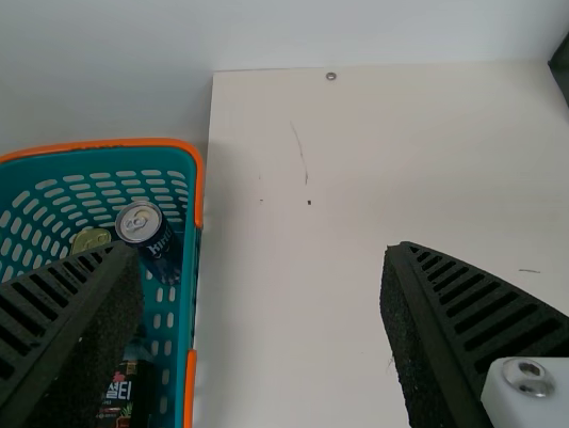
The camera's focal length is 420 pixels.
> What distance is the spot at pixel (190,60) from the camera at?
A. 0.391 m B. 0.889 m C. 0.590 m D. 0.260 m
C
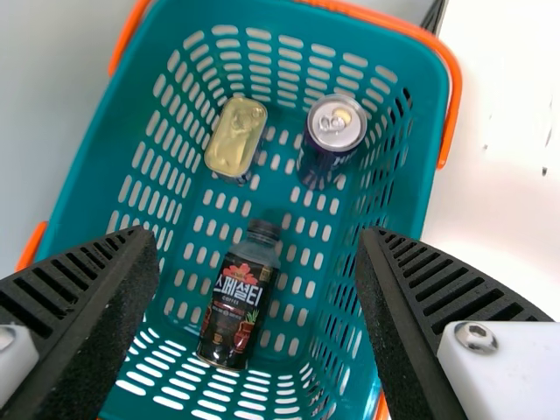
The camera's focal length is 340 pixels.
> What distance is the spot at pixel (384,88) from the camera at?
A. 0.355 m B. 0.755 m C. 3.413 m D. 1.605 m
A
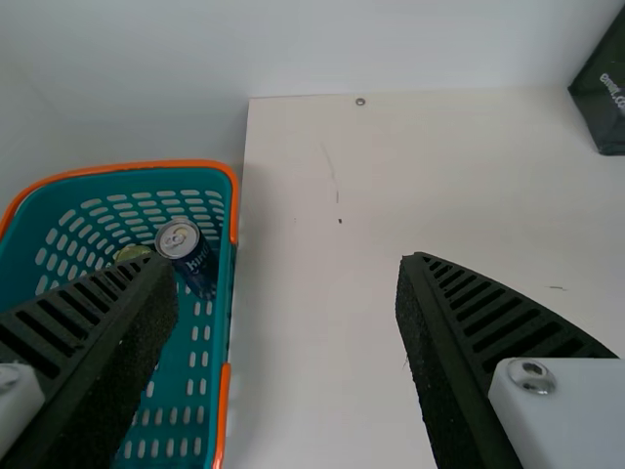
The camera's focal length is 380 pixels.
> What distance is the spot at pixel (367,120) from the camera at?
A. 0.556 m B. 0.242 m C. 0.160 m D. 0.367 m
A
